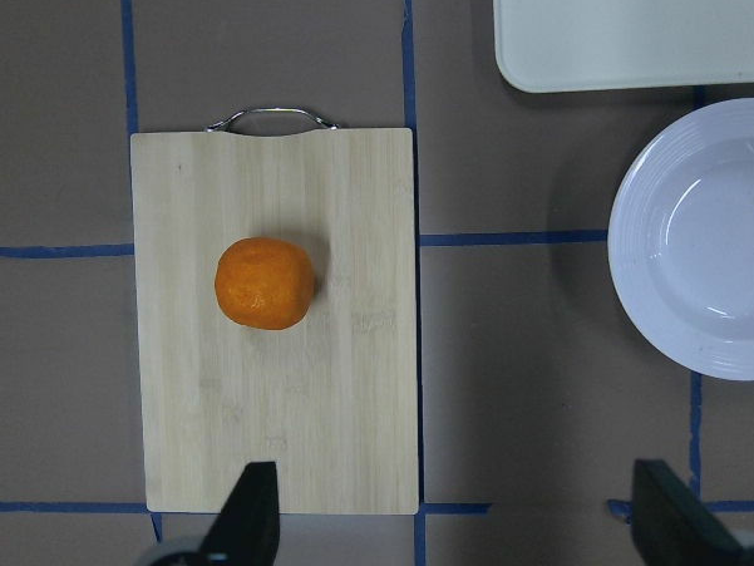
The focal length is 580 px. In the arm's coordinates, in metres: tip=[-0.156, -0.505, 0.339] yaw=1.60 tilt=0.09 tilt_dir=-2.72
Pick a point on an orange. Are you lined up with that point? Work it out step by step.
Orange: at (266, 276)
Where the gripper would land: (437, 322)
Error right in the picture ≈ -0.126 m
Error up in the picture ≈ 0.046 m
Picture right, in the arm's axes = (cos(yaw), sin(yaw)) = (cos(1.60), sin(1.60)) = (-0.029, 1.000)
Picture up, in the arm's axes = (-sin(yaw), cos(yaw)) = (-1.000, -0.029)
Move = error right × picture right + error up × picture up = -0.126 × (-0.029, 1.000) + 0.046 × (-1.000, -0.029) = (-0.042, -0.127) m
New position = tip + move = (-0.156, -0.505) + (-0.042, -0.127) = (-0.198, -0.632) m
Distance to move = √((-0.042)² + (-0.127)²) = 0.134 m
Lined up (within 0.02 m)? 0.134 ≥ 0.02, so no
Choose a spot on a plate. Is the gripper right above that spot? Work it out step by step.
Plate: at (706, 227)
Where the gripper would land: (437, 322)
Error right in the picture ≈ 0.225 m
Error up in the picture ≈ 0.078 m
Picture right, in the arm's axes = (cos(yaw), sin(yaw)) = (cos(1.60), sin(1.60)) = (-0.029, 1.000)
Picture up, in the arm's axes = (-sin(yaw), cos(yaw)) = (-1.000, -0.029)
Move = error right × picture right + error up × picture up = 0.225 × (-0.029, 1.000) + 0.078 × (-1.000, -0.029) = (-0.085, 0.223) m
New position = tip + move = (-0.156, -0.505) + (-0.085, 0.223) = (-0.241, -0.282) m
Distance to move = √((-0.085)² + 0.223²) = 0.239 m
Lined up (within 0.02 m)? 0.239 ≥ 0.02, so no
